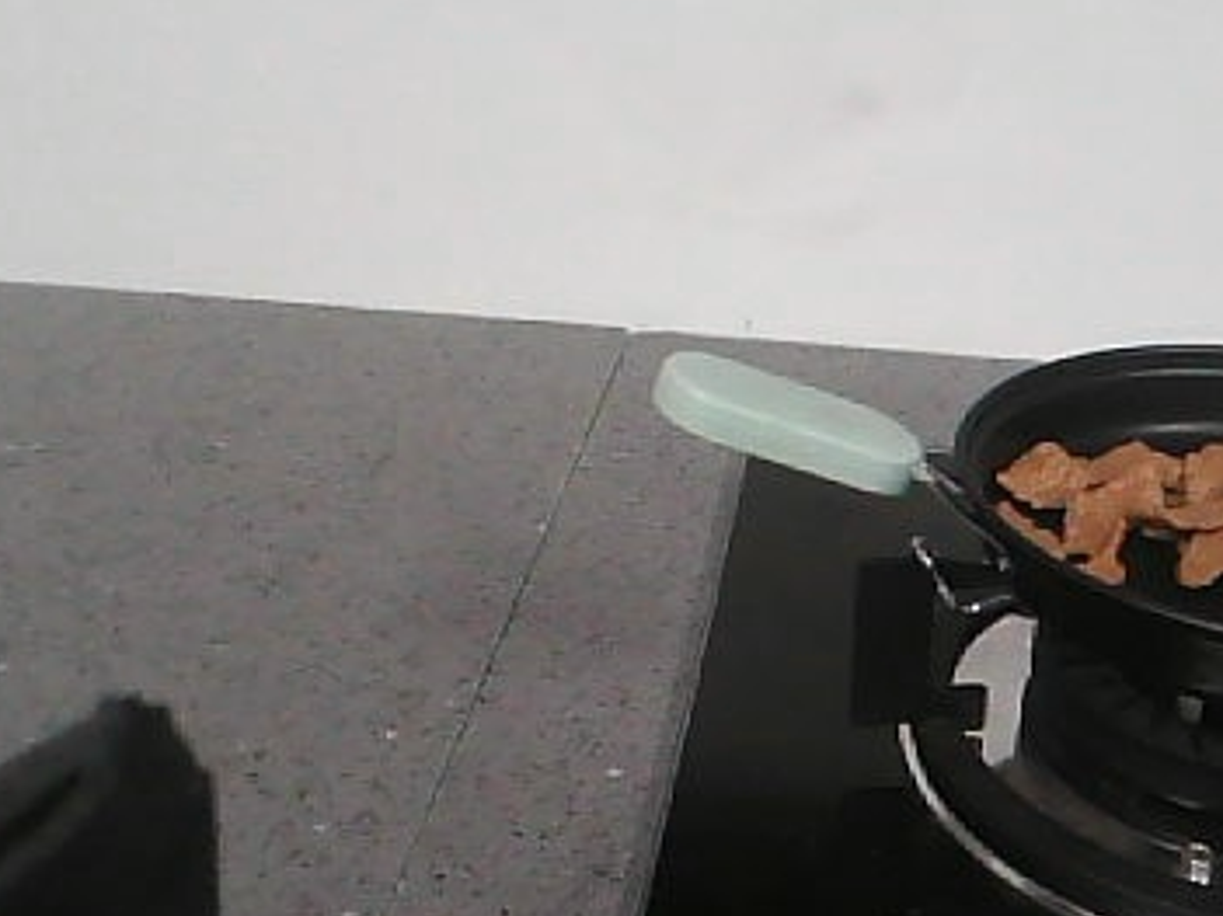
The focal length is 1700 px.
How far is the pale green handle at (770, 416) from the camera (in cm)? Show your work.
True size ≈ 6.5 cm
Edges: (656, 378), (920, 467)
Size in the image = √((920 − 656)² + (467 − 378)²) = 279 px
Depth = focal length × true size / size in the image = 1700 × 6.5 / 279 = 39.6 cm
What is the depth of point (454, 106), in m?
0.67
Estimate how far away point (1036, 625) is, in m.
0.46
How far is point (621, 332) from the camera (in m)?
0.71
